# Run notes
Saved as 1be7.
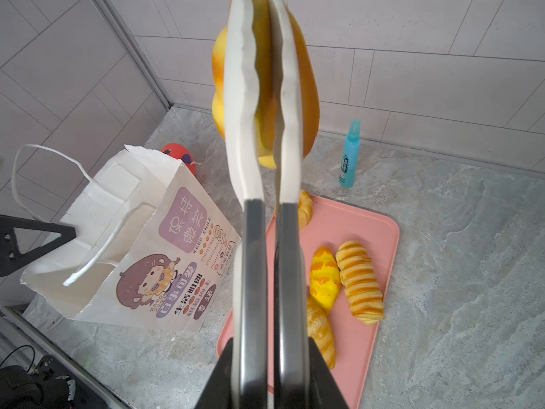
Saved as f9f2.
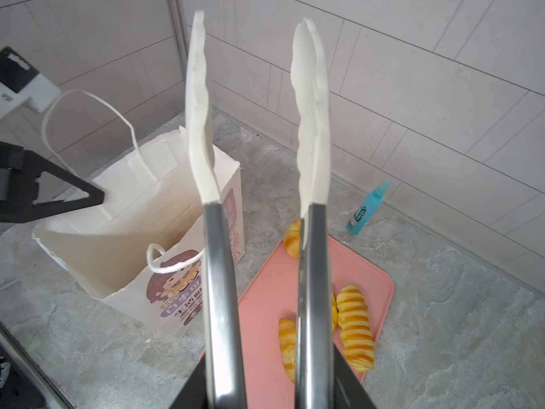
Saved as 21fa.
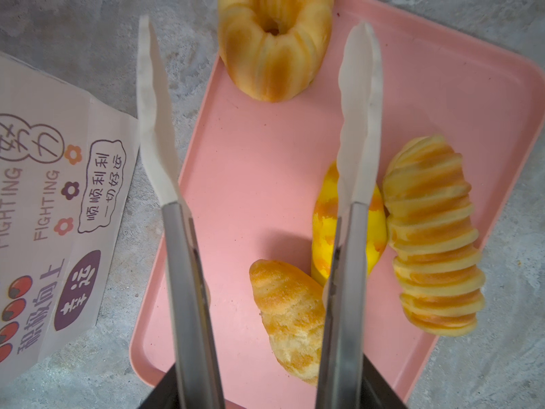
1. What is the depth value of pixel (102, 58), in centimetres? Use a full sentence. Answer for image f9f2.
In camera coordinates, pixel (102, 58) has a depth of 58.8 centimeters.
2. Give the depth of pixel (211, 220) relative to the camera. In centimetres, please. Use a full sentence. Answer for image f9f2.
The image puts pixel (211, 220) at a depth of 7.1 centimeters.
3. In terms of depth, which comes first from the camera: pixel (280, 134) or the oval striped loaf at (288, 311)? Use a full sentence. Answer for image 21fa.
Between the oval striped loaf at (288, 311) and pixel (280, 134), the nearer to the camera turns out to be the oval striped loaf at (288, 311).
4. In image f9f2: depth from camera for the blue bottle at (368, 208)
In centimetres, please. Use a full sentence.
The blue bottle at (368, 208) is at a depth of 50.7 centimeters.
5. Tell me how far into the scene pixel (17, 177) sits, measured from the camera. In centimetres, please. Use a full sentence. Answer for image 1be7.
The estimated depth of pixel (17, 177) from the camera is 55.5 centimeters.
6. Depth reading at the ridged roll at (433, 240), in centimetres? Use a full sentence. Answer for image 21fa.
The ridged roll at (433, 240) lies at roughly 16.3 centimeters from the camera.
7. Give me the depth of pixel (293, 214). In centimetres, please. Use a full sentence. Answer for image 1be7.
Pixel (293, 214) is at a depth of 7.6 centimeters.
